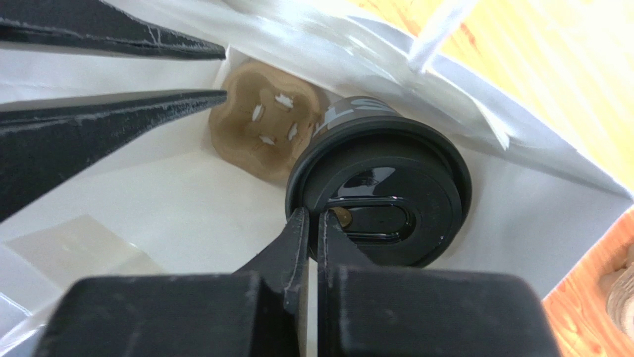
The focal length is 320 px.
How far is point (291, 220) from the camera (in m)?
0.122
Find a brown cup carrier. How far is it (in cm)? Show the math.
Location: (263, 123)
Opposite edges: (238, 166), (287, 73)
Size in pixels = √((287 - 238)² + (166 - 73)²) = 105 px
True size ≈ 10.5 cm
Depth = focal length × true size / size in pixels = 320 × 10.5 / 105 = 32.0 cm
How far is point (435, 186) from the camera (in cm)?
13.5
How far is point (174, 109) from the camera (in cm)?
10.0
